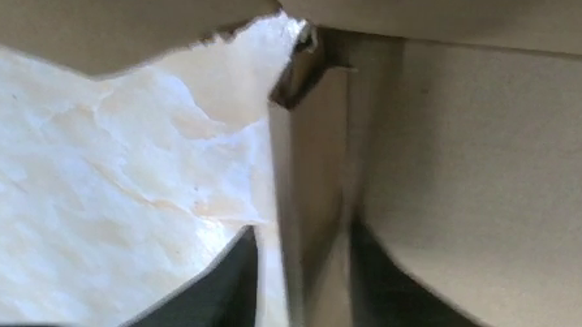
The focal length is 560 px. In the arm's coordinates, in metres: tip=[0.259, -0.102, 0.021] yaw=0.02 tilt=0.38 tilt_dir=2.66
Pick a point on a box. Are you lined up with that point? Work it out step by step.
Box: at (560, 97)
Spot straight below the gripper: (320, 208)
Offset right in the picture: about 0.050 m
Offset up in the picture: about 0.049 m
Picture right, in the arm's axes = (cos(yaw), sin(yaw)) = (cos(0.02), sin(0.02)) = (1.000, 0.020)
Picture up, in the arm's axes = (-sin(yaw), cos(yaw)) = (-0.020, 1.000)
Move = offset right * picture right + offset up * picture up = 0.050 * (1.000, 0.020) + 0.049 * (-0.020, 1.000) = (0.049, 0.050) m
New position = tip + move = (0.259, -0.102) + (0.049, 0.050) = (0.308, -0.052) m
Distance to move = sqrt(0.049^2 + 0.050^2) = 0.070 m
Lined up (within 0.02 m)? 0.070 >= 0.02, so no
